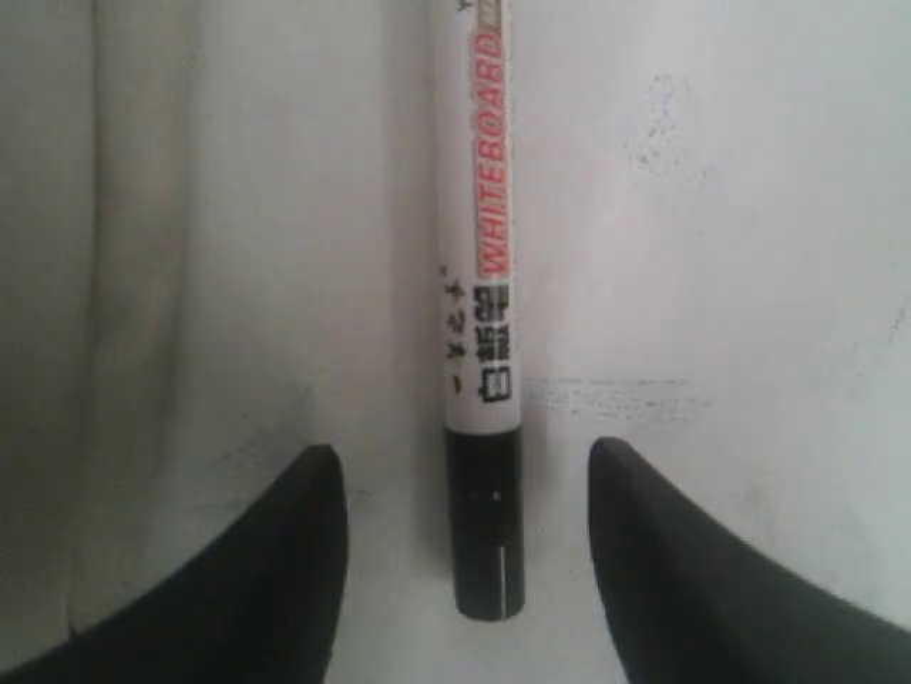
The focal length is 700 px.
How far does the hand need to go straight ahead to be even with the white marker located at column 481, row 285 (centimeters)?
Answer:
1.4 cm
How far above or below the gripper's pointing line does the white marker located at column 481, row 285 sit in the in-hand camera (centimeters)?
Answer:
3.6 cm up
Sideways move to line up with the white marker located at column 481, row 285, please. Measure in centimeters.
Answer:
0.4 cm right
